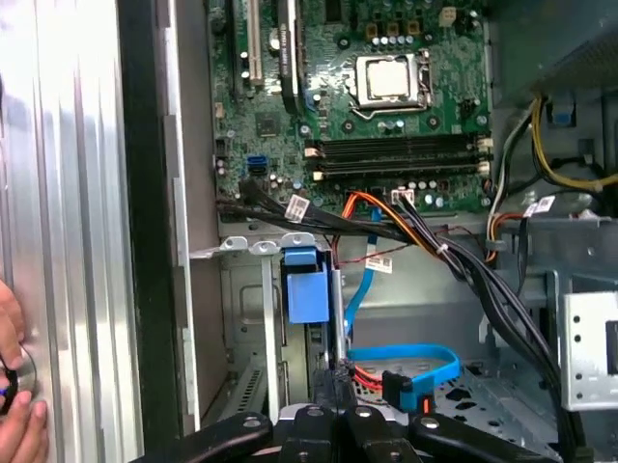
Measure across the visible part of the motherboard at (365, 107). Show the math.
Physical size: about 24.3 cm
Edge pixels: (213, 107), (489, 107)
Size in the image = 489 - 213 = 276 px
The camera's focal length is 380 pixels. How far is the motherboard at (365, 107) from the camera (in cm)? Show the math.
Distance from the camera = focal length * physical size / size in the image = 380 * 24.3 / 276 = 33.5 cm
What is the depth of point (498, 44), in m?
0.330
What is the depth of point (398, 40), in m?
0.330
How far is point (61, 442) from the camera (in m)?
0.372
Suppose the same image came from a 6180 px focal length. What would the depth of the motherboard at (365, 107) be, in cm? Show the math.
Distance from the camera = focal length * physical size / size in the image = 6180 * 24.3 / 276 = 544.1 cm
